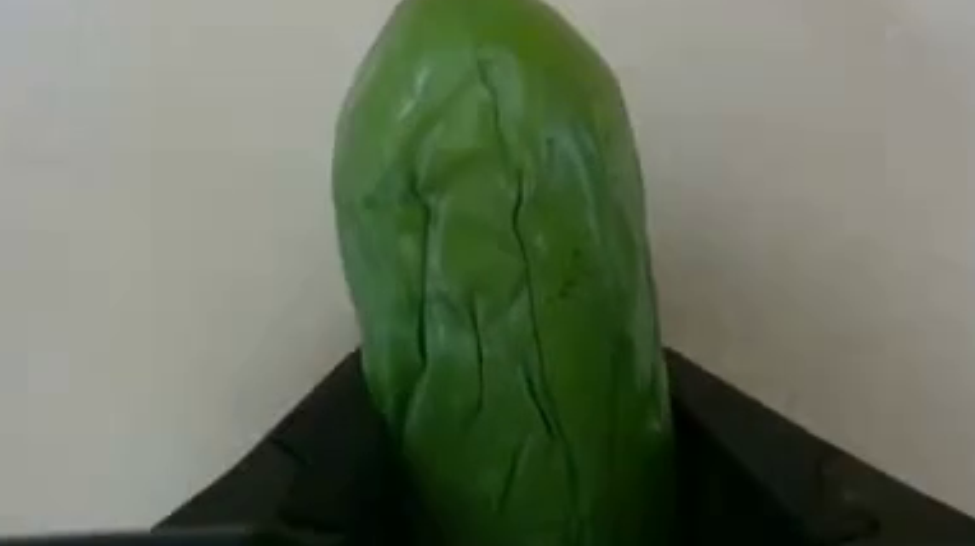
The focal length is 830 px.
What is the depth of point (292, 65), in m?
0.118
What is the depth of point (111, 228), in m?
0.116
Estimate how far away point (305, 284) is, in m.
0.114
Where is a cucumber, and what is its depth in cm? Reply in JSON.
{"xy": [491, 200], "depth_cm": 7.7}
